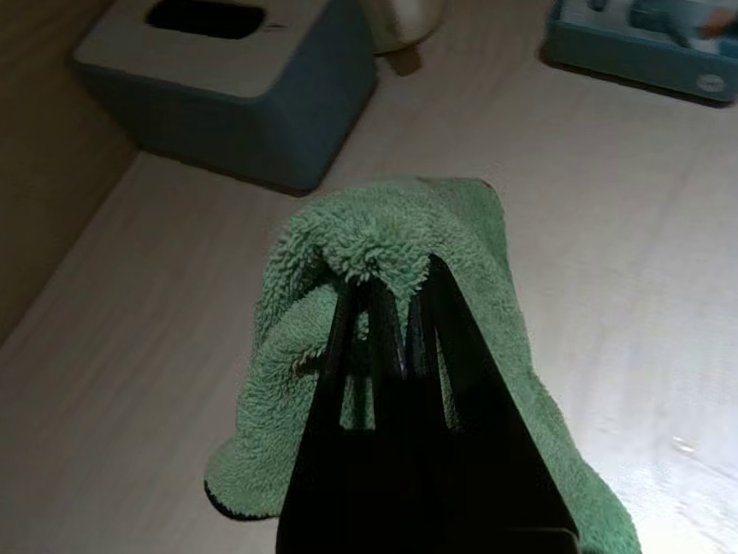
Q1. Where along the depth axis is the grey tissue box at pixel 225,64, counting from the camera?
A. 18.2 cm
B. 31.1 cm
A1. B.

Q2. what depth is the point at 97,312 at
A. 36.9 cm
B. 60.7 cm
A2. A.

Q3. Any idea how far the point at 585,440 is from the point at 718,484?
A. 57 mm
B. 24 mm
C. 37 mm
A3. A.

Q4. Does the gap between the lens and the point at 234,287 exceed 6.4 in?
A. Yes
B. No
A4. A.

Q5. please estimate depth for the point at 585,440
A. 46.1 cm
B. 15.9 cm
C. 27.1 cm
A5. C.

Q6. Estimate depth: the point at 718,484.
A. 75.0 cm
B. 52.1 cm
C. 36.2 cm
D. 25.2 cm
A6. D.

